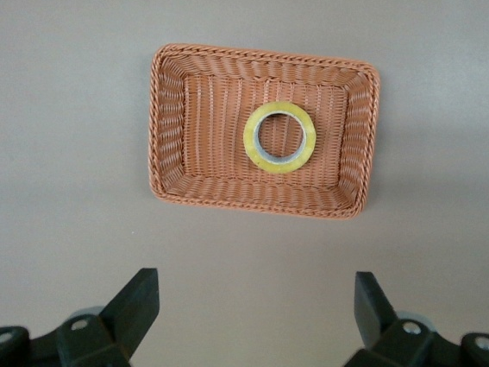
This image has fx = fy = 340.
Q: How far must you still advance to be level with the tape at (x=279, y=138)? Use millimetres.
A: approximately 414 millimetres
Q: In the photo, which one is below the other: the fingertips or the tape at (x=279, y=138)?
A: the fingertips
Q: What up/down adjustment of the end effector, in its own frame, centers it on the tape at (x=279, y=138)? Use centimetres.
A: up: 6.8 centimetres
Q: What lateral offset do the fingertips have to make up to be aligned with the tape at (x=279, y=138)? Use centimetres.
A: right: 1.2 centimetres
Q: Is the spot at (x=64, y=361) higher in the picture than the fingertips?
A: no
